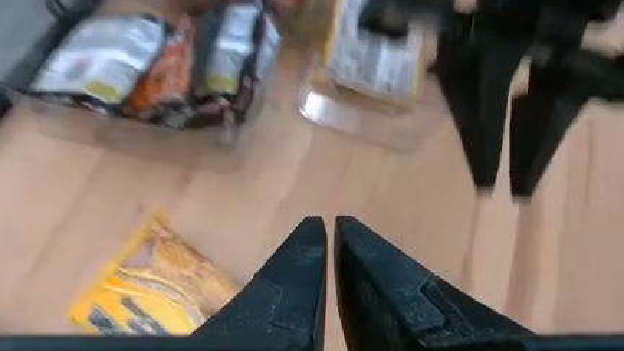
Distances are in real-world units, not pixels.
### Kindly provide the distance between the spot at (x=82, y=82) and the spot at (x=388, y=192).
318 millimetres

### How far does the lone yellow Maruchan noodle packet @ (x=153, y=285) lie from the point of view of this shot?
382 millimetres

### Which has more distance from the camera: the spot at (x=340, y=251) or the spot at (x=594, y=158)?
The spot at (x=594, y=158)

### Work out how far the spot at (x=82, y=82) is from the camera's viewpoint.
418 millimetres

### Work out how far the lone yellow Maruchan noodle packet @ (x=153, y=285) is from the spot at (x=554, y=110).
316 millimetres

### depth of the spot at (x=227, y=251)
438 millimetres

